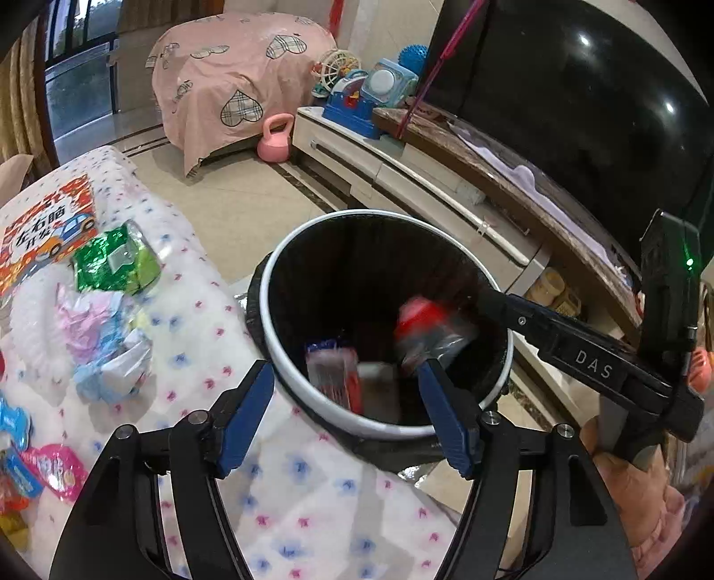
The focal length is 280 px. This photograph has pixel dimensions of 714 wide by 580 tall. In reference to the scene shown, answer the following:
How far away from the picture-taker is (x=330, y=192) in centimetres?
119.6

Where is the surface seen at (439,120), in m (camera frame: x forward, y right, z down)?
(0.888, 0.383, -0.685)

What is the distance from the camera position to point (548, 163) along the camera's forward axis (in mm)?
616

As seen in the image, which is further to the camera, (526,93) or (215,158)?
(215,158)

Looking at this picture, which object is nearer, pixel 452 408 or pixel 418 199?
pixel 452 408

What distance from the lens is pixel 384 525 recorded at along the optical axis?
0.122 m

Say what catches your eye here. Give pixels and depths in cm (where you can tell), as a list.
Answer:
- TV (580, 111)
- picture book (43, 222)
- red chip bag (428, 325)
- green foil wrapper (114, 261): 16.9 cm
- pink kettlebell (274, 142): 119.6 cm
- trash bin (285, 357): 15.3 cm

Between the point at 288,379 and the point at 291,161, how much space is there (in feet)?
4.596

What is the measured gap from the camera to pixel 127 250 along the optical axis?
17.3 cm

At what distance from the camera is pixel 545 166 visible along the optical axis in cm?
62.7

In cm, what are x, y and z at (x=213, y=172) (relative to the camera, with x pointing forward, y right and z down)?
(115.5, -63.4, -58.9)

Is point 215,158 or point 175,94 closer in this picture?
point 175,94

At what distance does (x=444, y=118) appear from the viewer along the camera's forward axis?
2.934 ft

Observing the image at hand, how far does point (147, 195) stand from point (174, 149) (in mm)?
1487

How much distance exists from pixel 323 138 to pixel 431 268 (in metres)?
1.014

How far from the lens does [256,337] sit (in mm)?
185

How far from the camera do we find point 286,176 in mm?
1222

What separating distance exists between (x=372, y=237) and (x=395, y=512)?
9.46 inches
